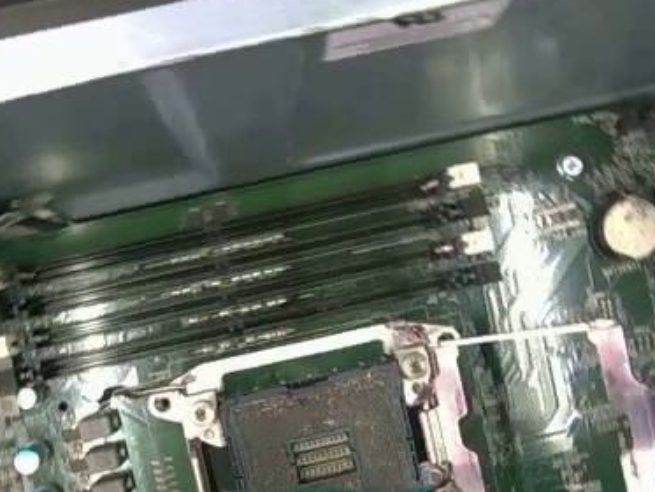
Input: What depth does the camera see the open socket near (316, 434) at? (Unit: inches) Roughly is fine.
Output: 9
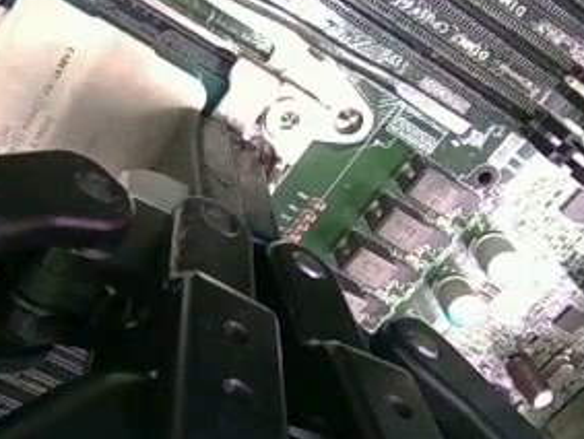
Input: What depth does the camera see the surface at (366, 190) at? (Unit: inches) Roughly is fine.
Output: 7
